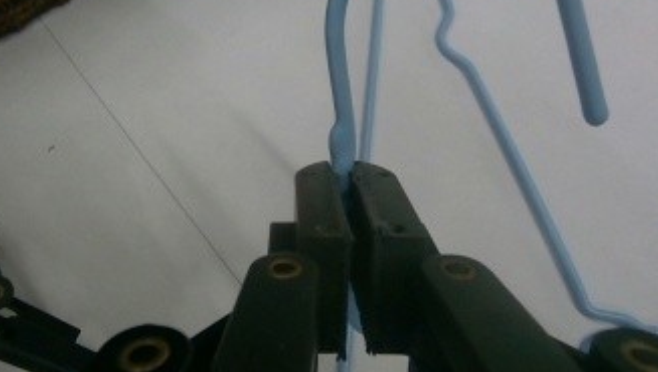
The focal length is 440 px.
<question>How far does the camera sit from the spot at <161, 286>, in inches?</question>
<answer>7.3 inches</answer>
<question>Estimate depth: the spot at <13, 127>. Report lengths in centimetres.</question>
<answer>20.4 centimetres</answer>
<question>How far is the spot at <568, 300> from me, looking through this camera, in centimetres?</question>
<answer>19.5 centimetres</answer>
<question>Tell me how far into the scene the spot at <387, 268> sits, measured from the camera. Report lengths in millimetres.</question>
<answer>77 millimetres</answer>
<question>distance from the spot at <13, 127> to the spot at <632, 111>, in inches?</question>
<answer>12.2 inches</answer>
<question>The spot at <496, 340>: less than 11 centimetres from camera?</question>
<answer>yes</answer>
